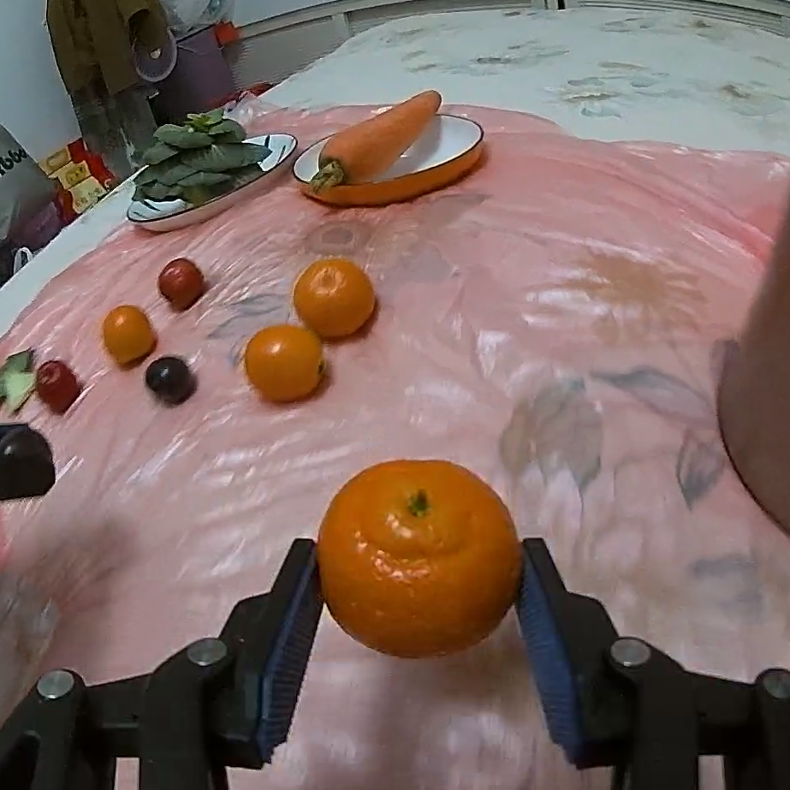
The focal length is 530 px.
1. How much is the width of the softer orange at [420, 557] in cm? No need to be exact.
4
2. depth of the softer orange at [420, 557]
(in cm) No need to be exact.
9
